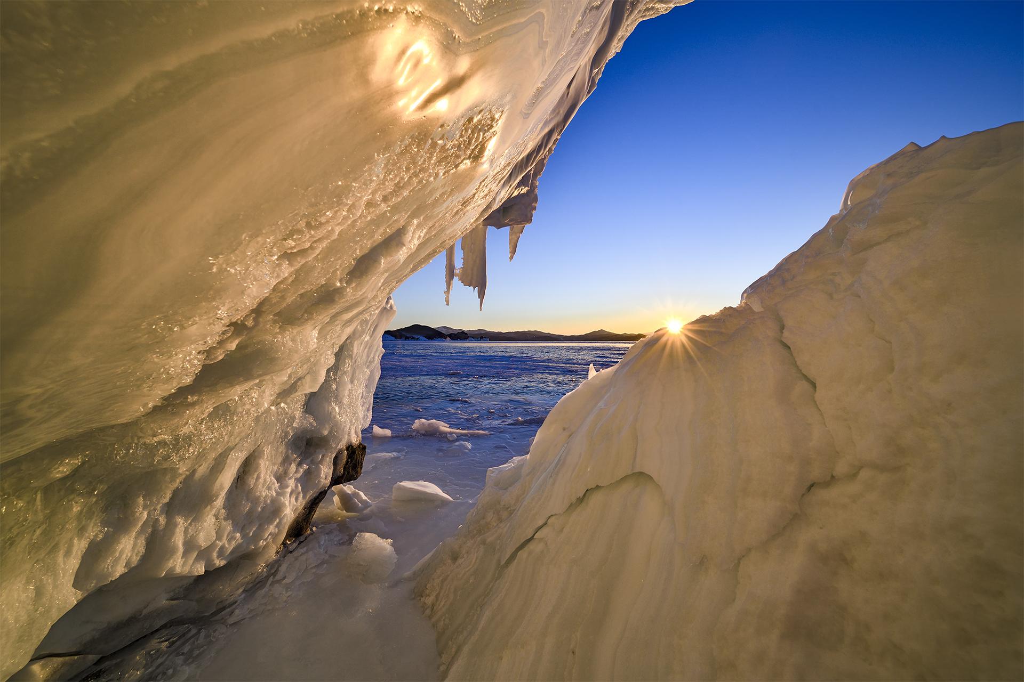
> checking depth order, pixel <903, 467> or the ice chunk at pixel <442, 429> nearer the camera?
pixel <903, 467>
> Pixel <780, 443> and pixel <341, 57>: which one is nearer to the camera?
pixel <341, 57>
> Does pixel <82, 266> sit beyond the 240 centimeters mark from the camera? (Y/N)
N
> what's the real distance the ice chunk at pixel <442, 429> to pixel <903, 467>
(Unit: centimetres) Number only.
317
